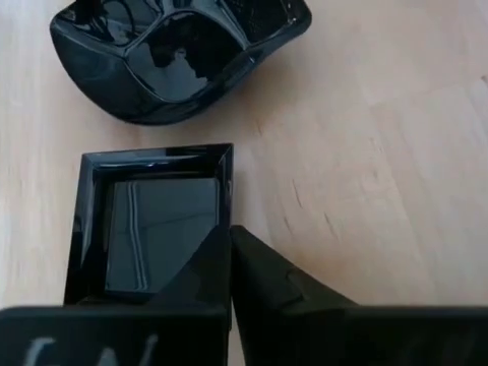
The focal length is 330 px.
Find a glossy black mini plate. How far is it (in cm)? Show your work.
Location: (154, 194)
Edge pixels: (74, 224), (229, 224)
Span in the image = 229 − 74 = 155 px
Real span ≈ 6.0 cm
Distance from the camera = focal length × real span / span in the image = 330 × 6.0 / 155 = 12.8 cm
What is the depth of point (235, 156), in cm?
13.3
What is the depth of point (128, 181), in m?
0.133
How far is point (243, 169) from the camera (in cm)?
13.1
